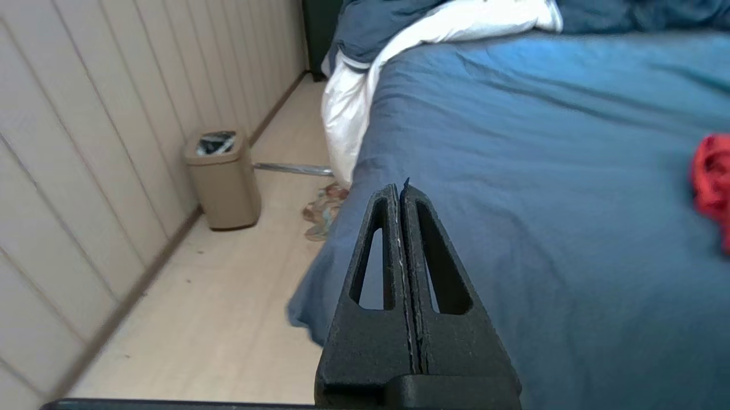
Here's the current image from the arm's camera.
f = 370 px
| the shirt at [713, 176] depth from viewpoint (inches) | 15.5 |
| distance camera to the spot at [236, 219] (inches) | 41.6 |
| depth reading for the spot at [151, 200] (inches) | 36.3 |
